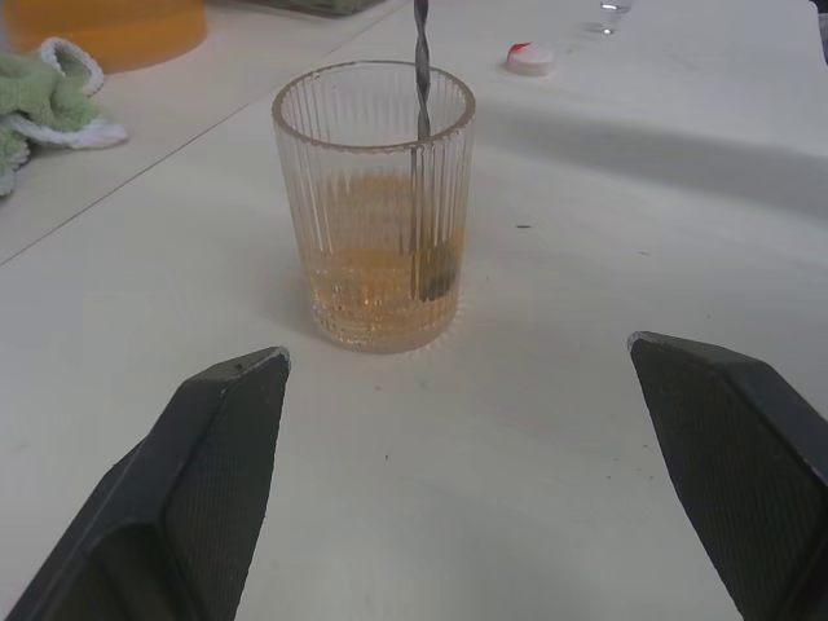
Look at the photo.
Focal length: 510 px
What's the minimum gripper opening that fits around the liquid located at (383,283)? Somewhere near 6.2 cm.
How far is the liquid located at (383,283) from me, looking through this camera? The depth is 19.4 cm.
